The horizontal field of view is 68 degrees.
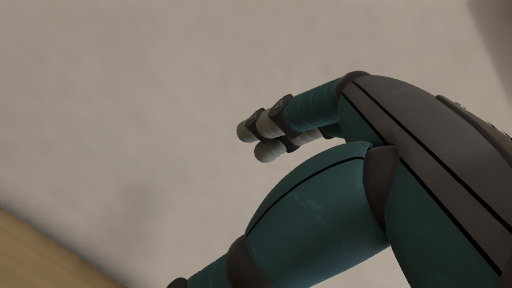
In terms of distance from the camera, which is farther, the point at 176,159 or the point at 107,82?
the point at 176,159

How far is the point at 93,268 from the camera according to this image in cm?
56.8

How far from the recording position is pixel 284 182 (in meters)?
0.087

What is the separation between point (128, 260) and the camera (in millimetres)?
586

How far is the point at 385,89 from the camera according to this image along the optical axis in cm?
9.6

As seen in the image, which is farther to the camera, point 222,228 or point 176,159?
point 222,228

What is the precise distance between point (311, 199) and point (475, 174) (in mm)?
31

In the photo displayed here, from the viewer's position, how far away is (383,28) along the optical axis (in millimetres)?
515

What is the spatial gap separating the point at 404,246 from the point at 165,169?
494 millimetres

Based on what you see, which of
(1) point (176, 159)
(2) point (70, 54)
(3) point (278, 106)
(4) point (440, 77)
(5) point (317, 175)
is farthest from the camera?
(4) point (440, 77)

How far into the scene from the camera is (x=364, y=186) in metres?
0.077

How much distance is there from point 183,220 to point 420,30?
0.440 metres

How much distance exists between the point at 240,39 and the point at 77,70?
20.2cm

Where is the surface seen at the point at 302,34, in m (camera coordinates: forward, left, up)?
(0.495, -0.061, 0.143)

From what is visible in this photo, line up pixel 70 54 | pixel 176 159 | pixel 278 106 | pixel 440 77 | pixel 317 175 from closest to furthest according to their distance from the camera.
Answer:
pixel 317 175 < pixel 278 106 < pixel 70 54 < pixel 176 159 < pixel 440 77

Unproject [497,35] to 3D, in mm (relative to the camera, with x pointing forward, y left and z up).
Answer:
(557, -355, 160)

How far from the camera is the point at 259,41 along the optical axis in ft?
1.598

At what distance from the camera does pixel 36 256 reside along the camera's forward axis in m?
0.496

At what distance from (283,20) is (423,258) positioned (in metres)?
0.457

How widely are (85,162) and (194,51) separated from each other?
0.684 feet

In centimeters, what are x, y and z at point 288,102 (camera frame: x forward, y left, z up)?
(14.8, -1.3, 1.6)

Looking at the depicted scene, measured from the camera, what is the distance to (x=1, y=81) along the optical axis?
0.443m
